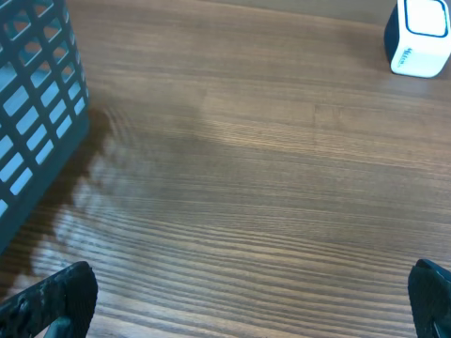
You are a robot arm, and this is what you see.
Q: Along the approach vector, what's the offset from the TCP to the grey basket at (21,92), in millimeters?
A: approximately 182 mm
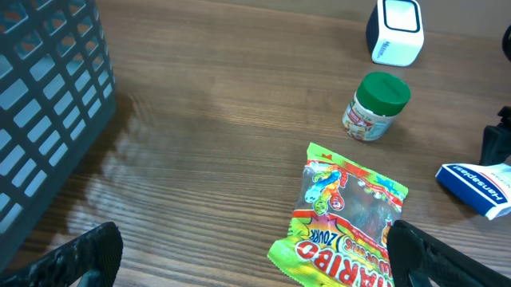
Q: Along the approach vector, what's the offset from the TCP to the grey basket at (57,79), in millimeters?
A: approximately 185 mm
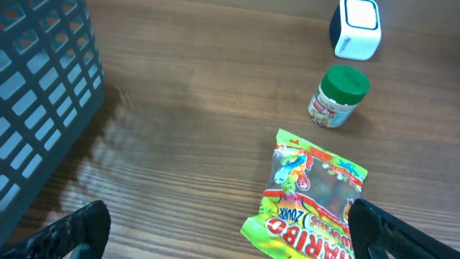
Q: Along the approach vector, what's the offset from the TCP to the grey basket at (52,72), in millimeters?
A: approximately 182 mm
